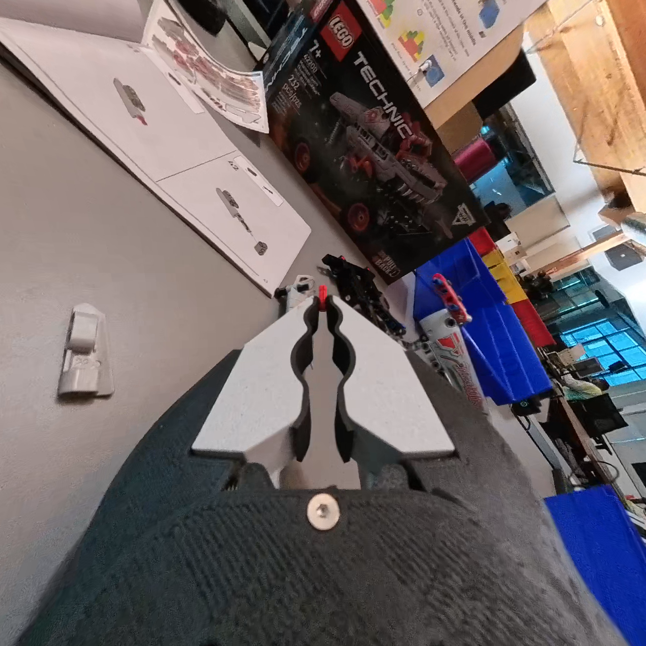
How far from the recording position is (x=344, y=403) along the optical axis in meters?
0.075

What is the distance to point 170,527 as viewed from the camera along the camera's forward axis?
47 mm

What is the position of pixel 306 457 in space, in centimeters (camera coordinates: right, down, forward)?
(-1.0, 7.7, 15.6)

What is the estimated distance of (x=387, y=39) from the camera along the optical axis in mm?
356

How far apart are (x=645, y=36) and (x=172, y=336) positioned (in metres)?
6.111

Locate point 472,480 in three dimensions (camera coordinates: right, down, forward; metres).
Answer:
(0.032, 0.034, 0.058)

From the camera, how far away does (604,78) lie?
426.1 cm

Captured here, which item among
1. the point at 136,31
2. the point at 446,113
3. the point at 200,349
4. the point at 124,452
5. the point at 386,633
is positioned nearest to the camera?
the point at 386,633

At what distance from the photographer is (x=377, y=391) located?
0.259ft

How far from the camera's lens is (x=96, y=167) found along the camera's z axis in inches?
5.61

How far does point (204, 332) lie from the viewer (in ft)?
0.474

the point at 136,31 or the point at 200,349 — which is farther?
the point at 136,31

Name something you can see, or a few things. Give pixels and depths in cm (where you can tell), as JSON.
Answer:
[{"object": "small red pin", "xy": [322, 300]}, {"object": "lego box", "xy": [370, 150], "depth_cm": 30.0}, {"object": "black partly built assembly", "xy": [356, 283], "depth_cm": 26.2}, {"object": "grey fixture", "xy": [85, 353], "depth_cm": 10.1}]

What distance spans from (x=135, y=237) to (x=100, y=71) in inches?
4.75

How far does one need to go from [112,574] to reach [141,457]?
23 mm

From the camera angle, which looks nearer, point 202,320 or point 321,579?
point 321,579

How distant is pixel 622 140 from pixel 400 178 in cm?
720.0

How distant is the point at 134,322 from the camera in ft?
0.399
